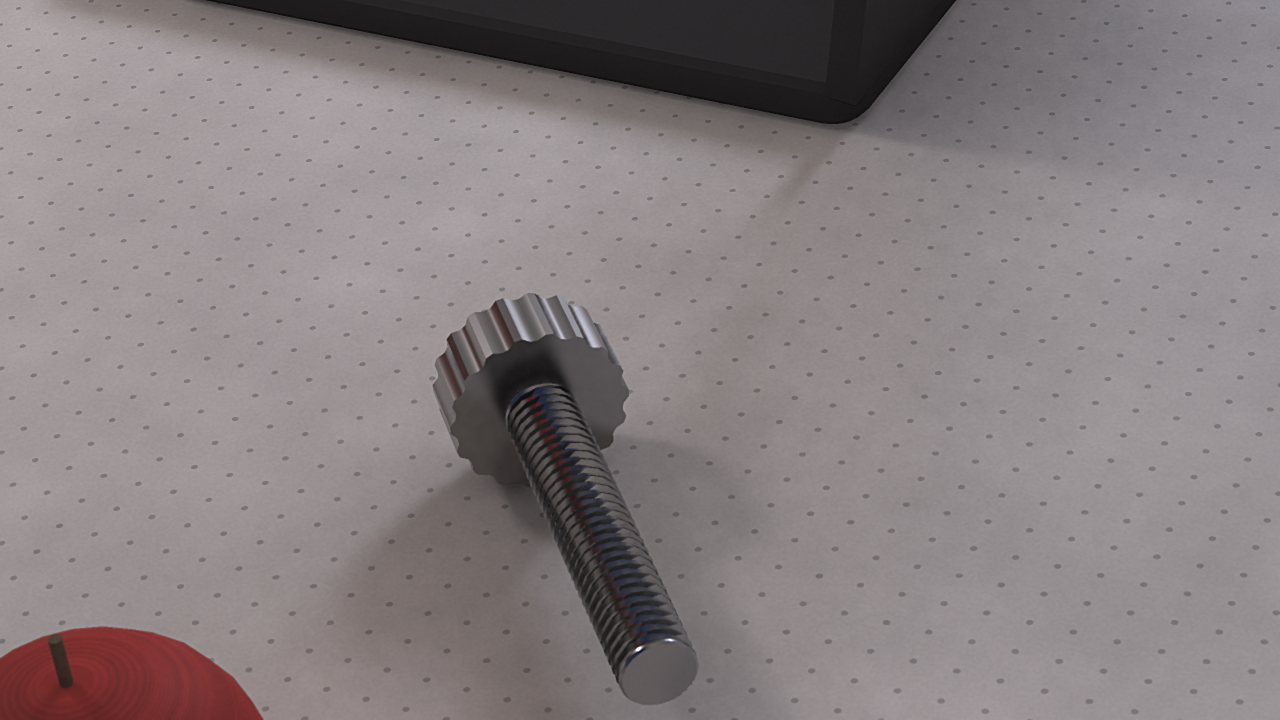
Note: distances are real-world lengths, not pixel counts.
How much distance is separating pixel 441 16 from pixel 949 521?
0.232m

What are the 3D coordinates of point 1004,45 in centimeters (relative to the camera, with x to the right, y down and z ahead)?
(9.1, -7.9, 77.9)

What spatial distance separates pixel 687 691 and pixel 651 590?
0.025 metres

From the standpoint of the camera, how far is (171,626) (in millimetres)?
628

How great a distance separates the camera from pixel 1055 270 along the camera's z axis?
70.0 centimetres

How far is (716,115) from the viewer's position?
30.11 inches

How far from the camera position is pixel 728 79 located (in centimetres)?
76.1

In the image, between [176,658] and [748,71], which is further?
[748,71]

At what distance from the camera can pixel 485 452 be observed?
64.5 cm

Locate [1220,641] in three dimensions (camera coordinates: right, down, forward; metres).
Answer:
(0.112, 0.054, 0.597)

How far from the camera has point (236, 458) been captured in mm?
671

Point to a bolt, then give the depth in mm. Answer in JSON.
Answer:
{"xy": [547, 437], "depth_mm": 625}

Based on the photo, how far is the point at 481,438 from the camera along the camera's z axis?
643mm

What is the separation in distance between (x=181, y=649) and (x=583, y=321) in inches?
5.38

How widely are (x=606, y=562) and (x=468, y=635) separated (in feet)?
0.136

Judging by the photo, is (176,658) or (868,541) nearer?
(176,658)

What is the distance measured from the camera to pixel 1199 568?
0.615m
